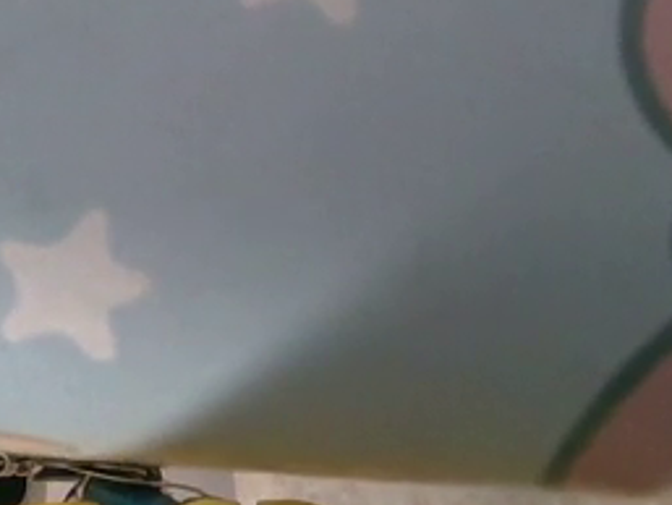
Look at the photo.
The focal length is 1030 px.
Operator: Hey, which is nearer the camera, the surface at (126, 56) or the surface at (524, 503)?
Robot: The surface at (126, 56) is the nearer one.
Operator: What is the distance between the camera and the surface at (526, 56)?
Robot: 0.052 m, roughly.
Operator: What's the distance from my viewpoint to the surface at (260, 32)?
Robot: The depth is 0.052 m.
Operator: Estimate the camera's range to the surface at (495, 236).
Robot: The camera is 0.052 m from the surface at (495, 236).
